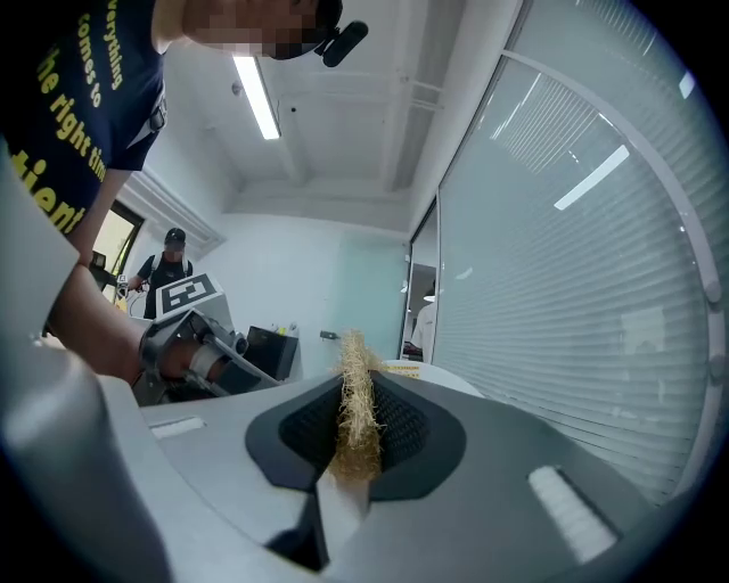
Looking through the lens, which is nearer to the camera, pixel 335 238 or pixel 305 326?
pixel 305 326

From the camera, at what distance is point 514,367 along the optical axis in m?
0.39

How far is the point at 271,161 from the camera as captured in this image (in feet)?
7.38

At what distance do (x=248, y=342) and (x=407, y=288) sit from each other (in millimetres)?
1883

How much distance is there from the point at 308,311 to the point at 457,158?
2.07 meters

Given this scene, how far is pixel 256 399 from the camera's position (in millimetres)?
61

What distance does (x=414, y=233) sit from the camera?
205.0 cm

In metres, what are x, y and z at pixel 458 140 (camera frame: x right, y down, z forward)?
(0.656, -1.005, 0.878)

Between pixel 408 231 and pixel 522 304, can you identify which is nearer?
pixel 522 304

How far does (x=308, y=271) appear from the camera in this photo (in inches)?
82.60

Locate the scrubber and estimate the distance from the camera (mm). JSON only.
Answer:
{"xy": [355, 404], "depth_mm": 82}

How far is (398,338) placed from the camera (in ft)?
6.29

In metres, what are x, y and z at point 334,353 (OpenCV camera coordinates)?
(-0.333, 0.773, 1.863)

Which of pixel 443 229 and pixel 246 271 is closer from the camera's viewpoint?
pixel 443 229

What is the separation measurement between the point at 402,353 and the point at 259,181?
12.270 feet

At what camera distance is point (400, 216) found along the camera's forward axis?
247.6 centimetres

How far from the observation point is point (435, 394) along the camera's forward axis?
0.07m

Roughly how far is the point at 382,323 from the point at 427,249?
1.18 meters
